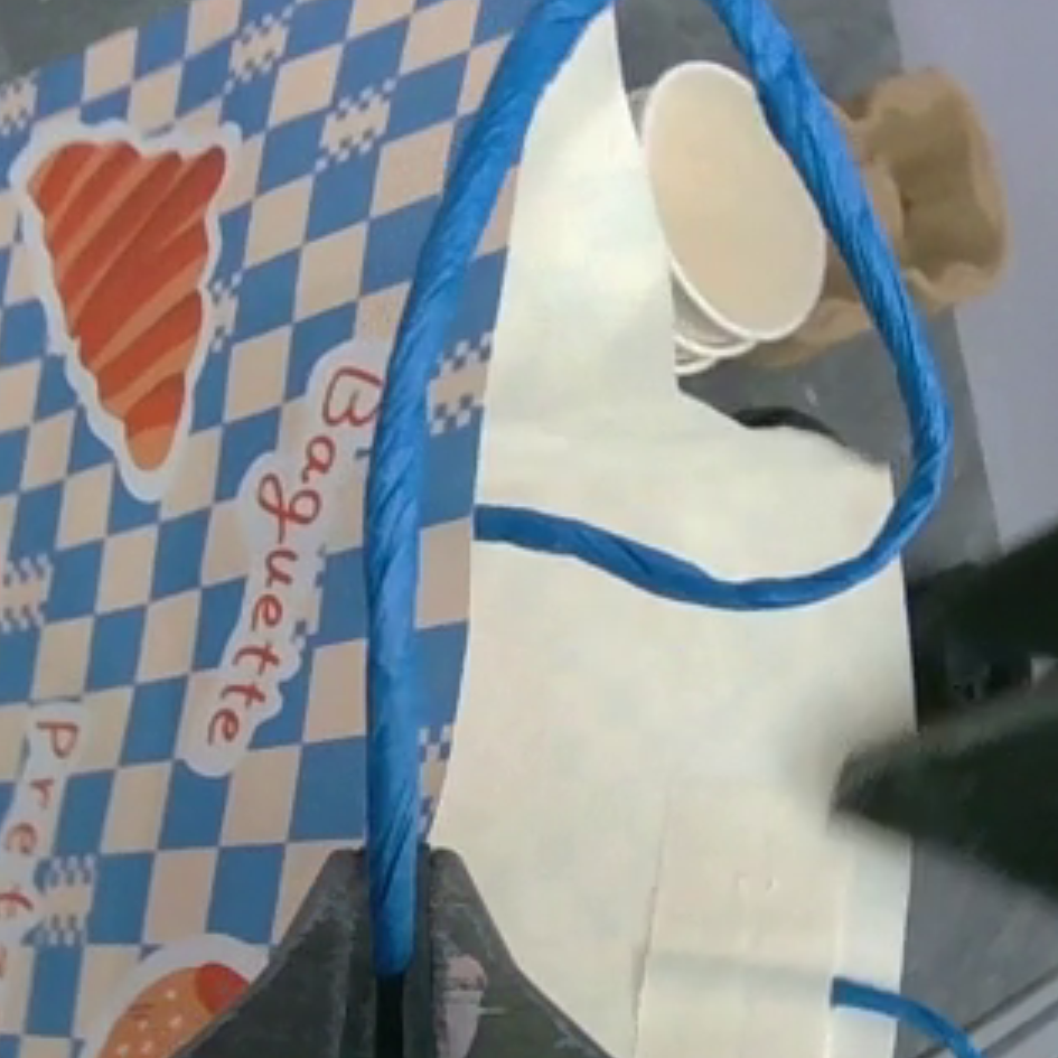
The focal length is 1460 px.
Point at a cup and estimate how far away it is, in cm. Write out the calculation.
Position in the image: (740, 219)
Edges: (710, 61), (759, 342)
Size in pixels = sqrt((759 - 710)**2 + (342 - 61)**2) = 285 px
True size ~ 8.9 cm
Depth = focal length * true size / size in pixels = 1460 * 8.9 / 285 = 45.6 cm
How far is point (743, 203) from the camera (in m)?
0.46
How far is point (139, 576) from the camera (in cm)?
18.4
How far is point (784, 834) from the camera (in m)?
0.28
